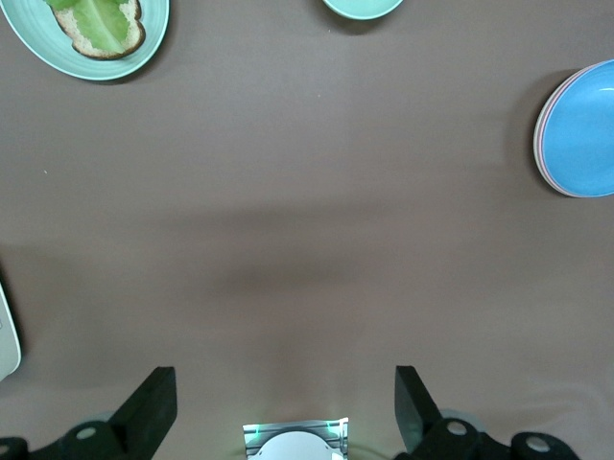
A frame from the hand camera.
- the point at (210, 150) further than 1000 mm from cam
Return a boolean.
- False
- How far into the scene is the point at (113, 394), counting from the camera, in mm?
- 639 mm.
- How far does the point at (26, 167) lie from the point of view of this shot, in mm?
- 524 mm.
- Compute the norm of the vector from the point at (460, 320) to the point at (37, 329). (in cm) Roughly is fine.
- 70 cm.
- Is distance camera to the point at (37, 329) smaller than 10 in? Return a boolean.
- False
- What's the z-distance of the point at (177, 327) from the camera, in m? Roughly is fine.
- 0.61 m.
